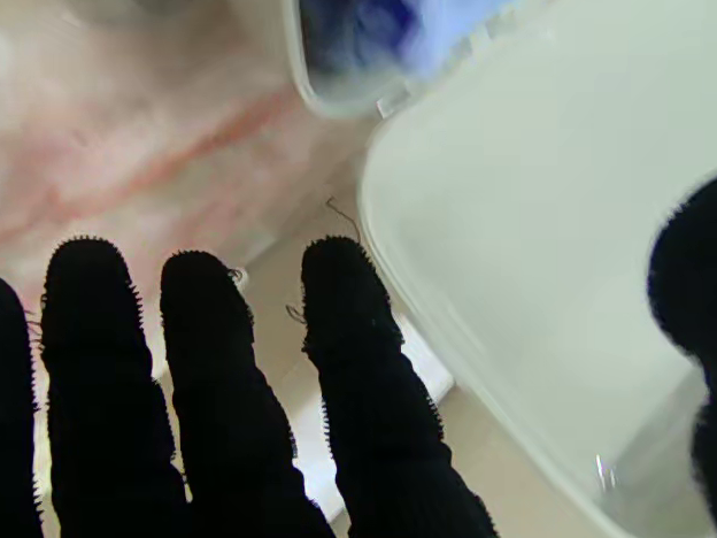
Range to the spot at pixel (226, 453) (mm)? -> 99
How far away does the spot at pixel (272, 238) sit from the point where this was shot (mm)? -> 441
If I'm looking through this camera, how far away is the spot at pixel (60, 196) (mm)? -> 248
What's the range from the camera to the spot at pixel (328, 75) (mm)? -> 197
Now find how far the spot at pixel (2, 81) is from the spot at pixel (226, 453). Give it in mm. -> 159
